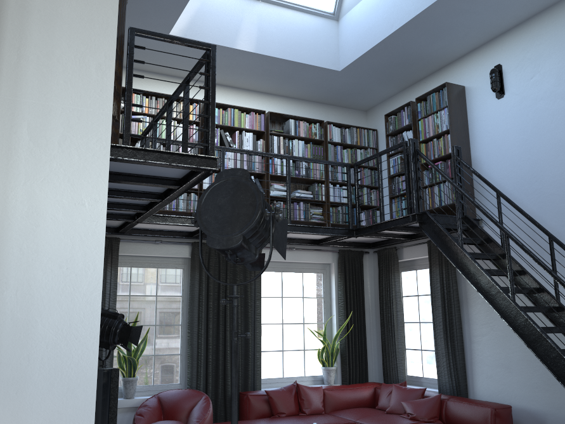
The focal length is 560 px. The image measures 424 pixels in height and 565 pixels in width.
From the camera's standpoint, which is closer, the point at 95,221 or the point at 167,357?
the point at 95,221

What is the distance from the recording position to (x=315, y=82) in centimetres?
746

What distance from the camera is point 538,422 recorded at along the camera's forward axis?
5.52 m

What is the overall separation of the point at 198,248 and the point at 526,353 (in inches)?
149

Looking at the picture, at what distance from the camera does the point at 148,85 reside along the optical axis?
276 inches

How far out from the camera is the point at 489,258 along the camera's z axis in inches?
220

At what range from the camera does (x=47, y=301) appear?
1849 mm

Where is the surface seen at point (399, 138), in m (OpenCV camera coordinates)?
(1.53, -0.96, 7.35)

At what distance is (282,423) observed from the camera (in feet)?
19.9

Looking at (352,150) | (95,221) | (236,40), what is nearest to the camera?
(95,221)

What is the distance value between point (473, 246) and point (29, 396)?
551 centimetres

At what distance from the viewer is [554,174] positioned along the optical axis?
554 centimetres

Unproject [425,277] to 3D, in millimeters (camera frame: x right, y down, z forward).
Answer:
(1848, 845, 7305)

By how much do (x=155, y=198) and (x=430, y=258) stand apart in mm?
3657

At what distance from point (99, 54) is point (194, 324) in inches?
197

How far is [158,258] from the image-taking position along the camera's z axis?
6837mm

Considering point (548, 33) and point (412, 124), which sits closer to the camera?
point (548, 33)

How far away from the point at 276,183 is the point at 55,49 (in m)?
5.65

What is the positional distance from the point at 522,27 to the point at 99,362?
5.79 m

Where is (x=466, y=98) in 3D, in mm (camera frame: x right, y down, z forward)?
(2185, -1353, 6667)

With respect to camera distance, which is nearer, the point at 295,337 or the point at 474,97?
the point at 474,97

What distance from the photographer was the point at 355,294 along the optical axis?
7.71m

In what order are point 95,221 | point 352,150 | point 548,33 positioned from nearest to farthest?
point 95,221 → point 548,33 → point 352,150
